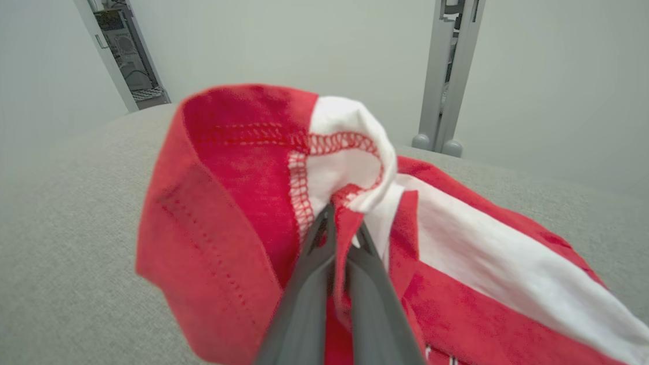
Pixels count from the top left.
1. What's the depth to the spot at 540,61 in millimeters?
Roughly 466 mm.
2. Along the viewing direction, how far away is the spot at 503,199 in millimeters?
Roughly 273 mm.
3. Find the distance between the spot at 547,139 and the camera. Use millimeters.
Roughly 524 mm.
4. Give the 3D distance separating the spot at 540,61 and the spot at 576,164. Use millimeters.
Roughly 207 mm.
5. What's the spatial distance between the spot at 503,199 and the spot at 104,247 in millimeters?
Roughly 376 mm.
